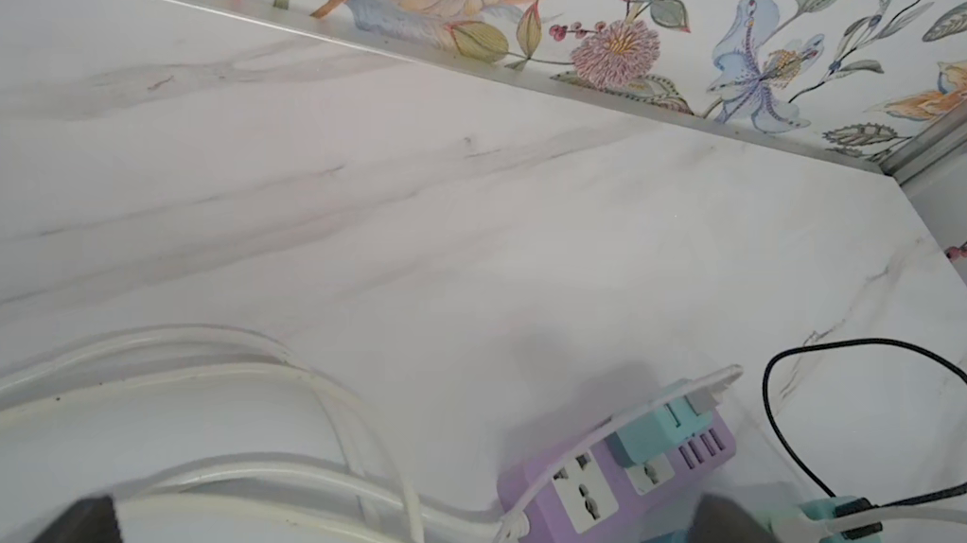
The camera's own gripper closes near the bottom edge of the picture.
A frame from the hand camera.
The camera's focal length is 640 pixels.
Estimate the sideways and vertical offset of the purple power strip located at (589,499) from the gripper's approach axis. 97 millimetres to the right, 207 millimetres down
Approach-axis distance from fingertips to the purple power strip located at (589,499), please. ~167 millimetres
